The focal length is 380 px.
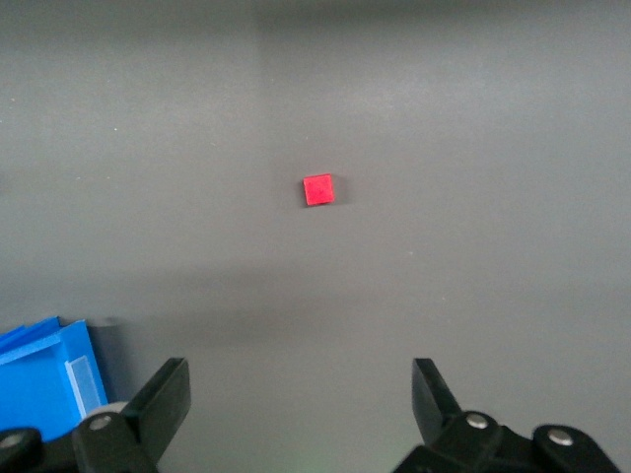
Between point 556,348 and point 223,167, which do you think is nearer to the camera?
point 223,167

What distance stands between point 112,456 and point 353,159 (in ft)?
1.58

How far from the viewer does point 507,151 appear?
520mm

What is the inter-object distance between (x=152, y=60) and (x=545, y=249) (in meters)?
0.61

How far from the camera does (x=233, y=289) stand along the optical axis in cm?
57.6

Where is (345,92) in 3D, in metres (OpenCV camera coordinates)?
(0.037, -0.197, 0.513)

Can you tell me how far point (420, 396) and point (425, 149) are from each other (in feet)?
1.45

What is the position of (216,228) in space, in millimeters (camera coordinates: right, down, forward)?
(-148, -14, 558)

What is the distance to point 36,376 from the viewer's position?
0.59 meters

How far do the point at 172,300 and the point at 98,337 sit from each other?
0.464ft

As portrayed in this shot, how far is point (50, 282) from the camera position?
1.919 feet

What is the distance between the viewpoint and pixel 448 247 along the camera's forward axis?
0.55 metres

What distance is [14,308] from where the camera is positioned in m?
0.60

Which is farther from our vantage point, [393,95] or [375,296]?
[375,296]

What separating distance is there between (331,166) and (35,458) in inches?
18.61

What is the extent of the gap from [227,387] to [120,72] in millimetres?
493

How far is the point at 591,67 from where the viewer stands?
494 mm

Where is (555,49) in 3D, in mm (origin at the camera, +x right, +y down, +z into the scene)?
(309, -245, 492)

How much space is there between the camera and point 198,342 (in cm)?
59.6

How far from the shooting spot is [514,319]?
568mm

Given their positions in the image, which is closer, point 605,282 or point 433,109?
point 433,109
